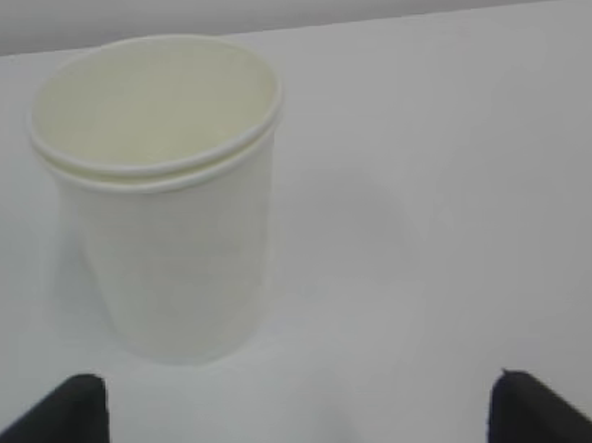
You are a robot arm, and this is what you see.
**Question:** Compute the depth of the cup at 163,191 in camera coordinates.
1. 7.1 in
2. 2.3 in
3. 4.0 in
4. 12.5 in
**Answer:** 1

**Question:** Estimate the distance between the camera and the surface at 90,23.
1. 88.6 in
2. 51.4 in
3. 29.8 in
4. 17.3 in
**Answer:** 4

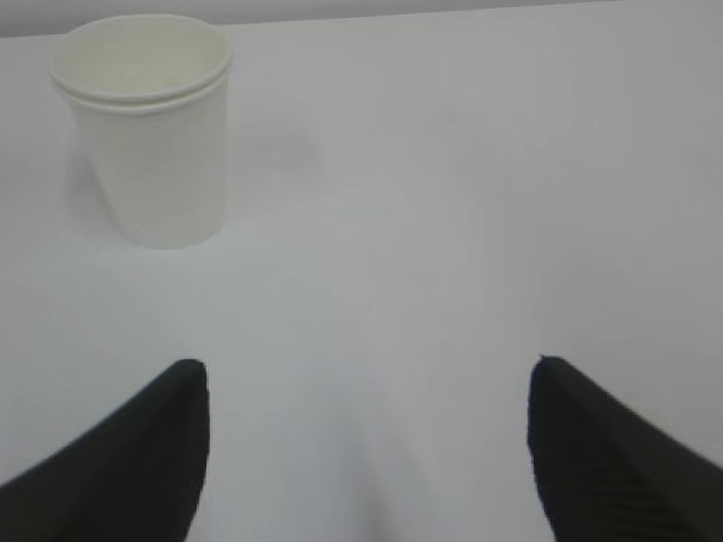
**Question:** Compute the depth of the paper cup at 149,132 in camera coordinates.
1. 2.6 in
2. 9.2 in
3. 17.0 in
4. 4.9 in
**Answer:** 2

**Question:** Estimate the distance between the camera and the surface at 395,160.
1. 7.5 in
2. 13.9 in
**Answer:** 2

